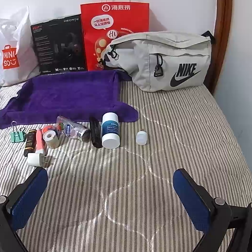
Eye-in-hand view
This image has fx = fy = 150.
Give the depth of the small white cap at x=142, y=137 relative to the camera. Answer in millimeters. Answer: 303 mm
Determine whether the spot at pixel x=96, y=44 or the white-and-blue bottle at x=110, y=130 is closer to the camera. Answer: The white-and-blue bottle at x=110, y=130
I need to know which of the spot at pixel x=48, y=238 and the spot at pixel x=209, y=92 is farther from the camera. Answer: The spot at pixel x=209, y=92
how far away is the spot at pixel x=126, y=28 from the camera in this shot
Answer in millimeters. Answer: 416 mm
Which is closer: the spot at pixel x=207, y=49, the spot at pixel x=117, y=133? Answer: The spot at pixel x=117, y=133
What's the range from the camera to the spot at pixel x=169, y=149 (millimeters)? Answer: 307 mm
What distance separates the small white cap at x=142, y=137 from the spot at pixel x=207, y=49 (millimeters)? Answer: 433 mm
